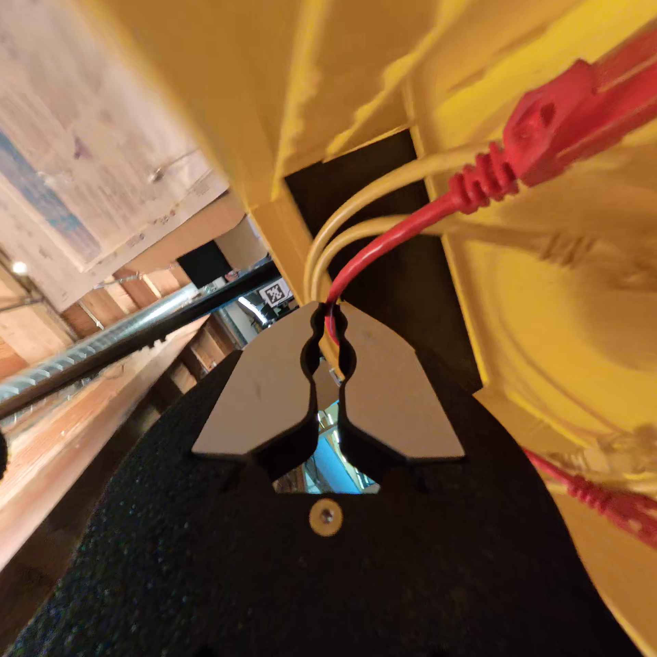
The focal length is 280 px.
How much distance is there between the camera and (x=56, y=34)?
251 mm

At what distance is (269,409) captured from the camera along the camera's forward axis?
0.242 feet

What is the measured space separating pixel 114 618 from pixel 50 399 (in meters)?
3.37

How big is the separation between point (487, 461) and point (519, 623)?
2.8 cm

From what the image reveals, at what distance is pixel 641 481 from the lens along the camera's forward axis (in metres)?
0.10

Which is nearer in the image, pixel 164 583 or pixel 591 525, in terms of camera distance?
pixel 164 583

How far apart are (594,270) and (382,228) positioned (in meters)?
0.07

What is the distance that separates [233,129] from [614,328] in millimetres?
140

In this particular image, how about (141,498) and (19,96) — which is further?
(19,96)

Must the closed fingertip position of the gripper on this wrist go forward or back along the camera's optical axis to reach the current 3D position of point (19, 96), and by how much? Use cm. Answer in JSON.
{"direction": "forward", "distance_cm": 14.5}

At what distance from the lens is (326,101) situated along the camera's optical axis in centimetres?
6.5

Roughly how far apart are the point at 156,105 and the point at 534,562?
38.1 cm

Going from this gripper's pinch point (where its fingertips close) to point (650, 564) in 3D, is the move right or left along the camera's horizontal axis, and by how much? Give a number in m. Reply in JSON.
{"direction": "right", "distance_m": 0.128}

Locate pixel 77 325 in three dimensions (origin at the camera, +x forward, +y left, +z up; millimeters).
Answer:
(3466, 3156, 41)

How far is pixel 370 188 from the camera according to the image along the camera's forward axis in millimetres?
101

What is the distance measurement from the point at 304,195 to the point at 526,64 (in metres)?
0.09

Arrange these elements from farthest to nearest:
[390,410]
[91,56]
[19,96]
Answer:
[19,96] → [91,56] → [390,410]

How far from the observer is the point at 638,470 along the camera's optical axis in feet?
0.34

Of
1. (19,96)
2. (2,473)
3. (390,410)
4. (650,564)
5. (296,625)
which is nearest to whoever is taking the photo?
(296,625)

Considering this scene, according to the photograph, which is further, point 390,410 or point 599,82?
point 390,410

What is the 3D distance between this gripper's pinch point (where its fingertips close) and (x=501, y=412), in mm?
145

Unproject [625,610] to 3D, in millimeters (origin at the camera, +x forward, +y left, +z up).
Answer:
(103, -110, -105)

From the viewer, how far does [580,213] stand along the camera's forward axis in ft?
0.29

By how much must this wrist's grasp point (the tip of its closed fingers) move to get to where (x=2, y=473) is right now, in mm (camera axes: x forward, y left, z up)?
(706, 1004, -456)

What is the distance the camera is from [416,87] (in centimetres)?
12.5

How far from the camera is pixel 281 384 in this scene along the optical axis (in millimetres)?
81

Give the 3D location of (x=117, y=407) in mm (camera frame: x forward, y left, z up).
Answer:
(2600, 1987, -747)
